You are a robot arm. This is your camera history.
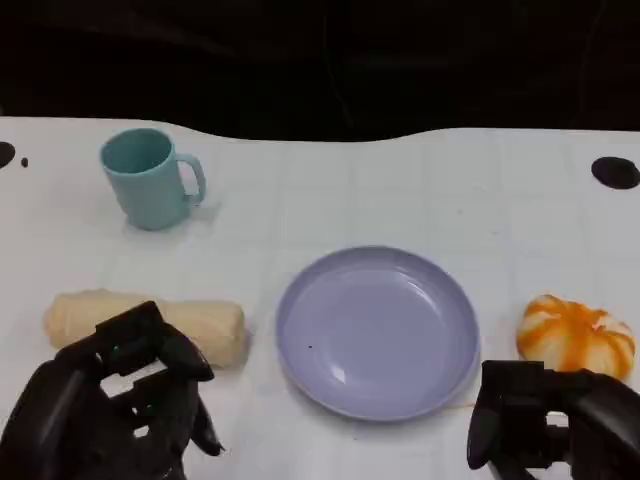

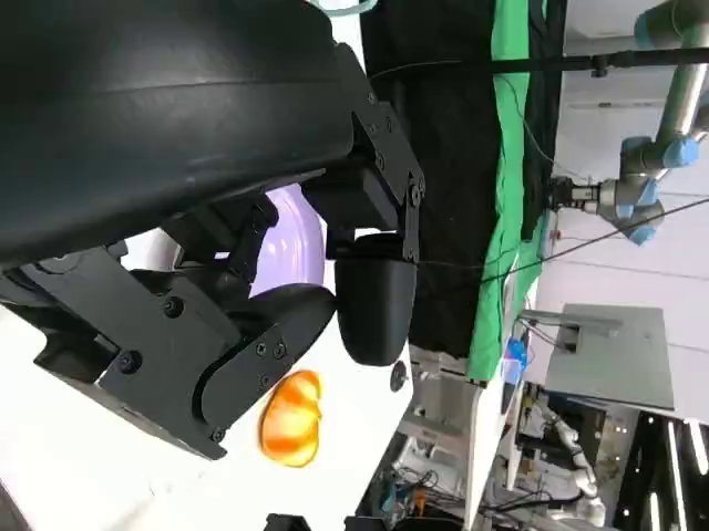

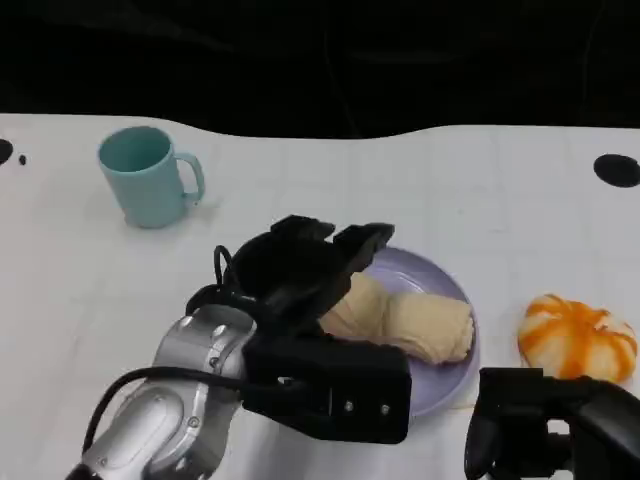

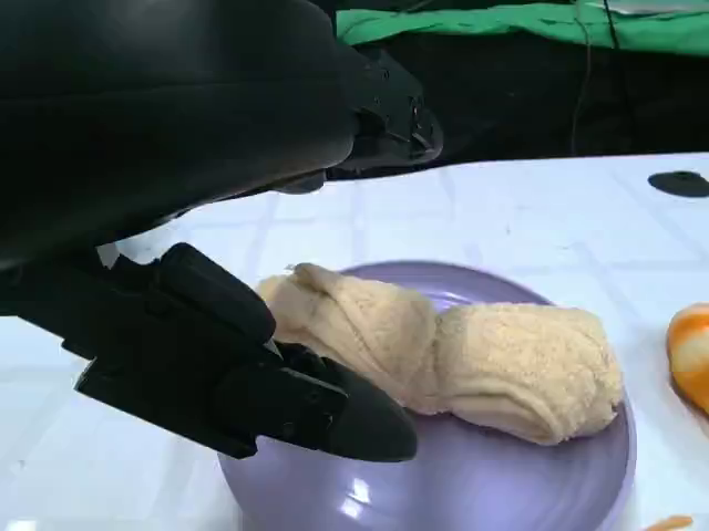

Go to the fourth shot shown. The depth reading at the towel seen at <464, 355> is 7.6 inches.
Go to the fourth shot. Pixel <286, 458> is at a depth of 8.2 inches.
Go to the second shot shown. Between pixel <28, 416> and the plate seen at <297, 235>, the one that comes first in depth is pixel <28, 416>.
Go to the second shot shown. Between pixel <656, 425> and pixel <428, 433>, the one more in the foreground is pixel <428, 433>.
